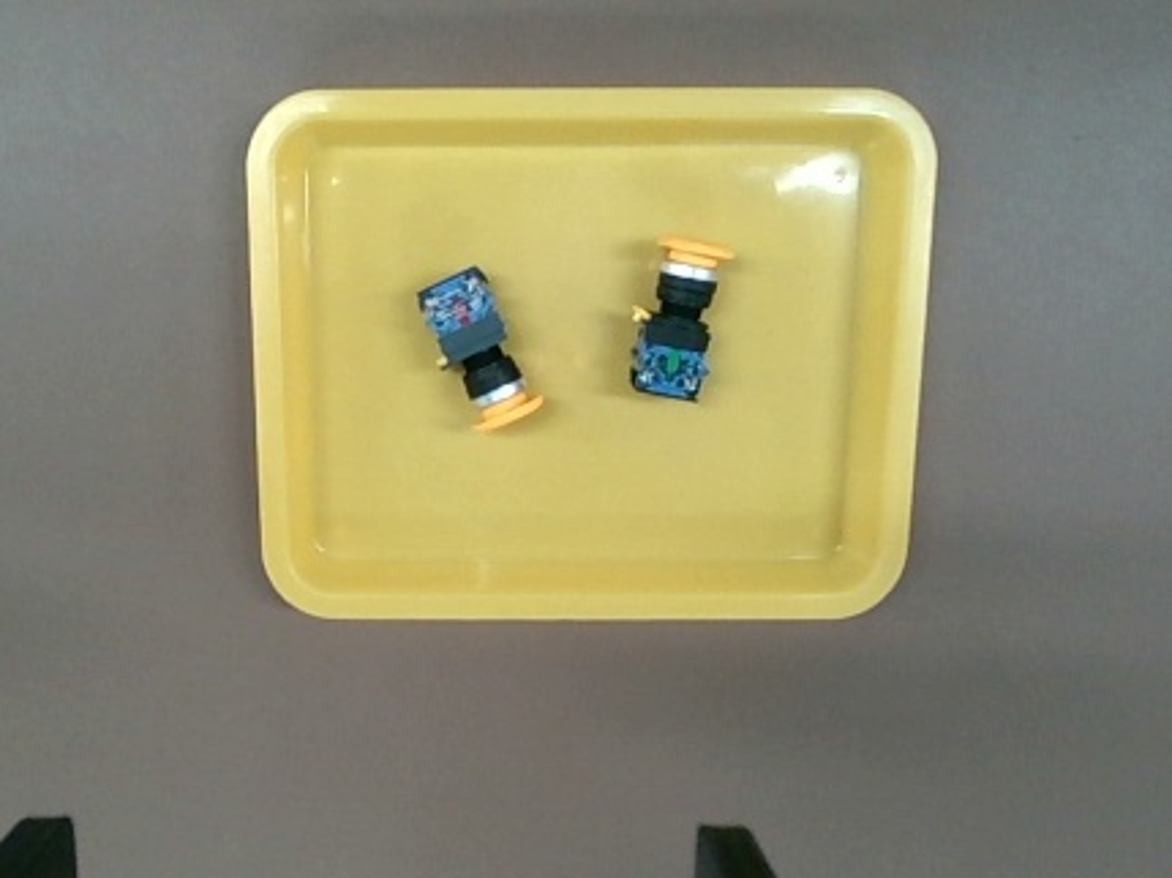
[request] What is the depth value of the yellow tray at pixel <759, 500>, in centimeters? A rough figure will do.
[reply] 56 cm
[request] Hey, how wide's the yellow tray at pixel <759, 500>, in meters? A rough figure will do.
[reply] 0.33 m
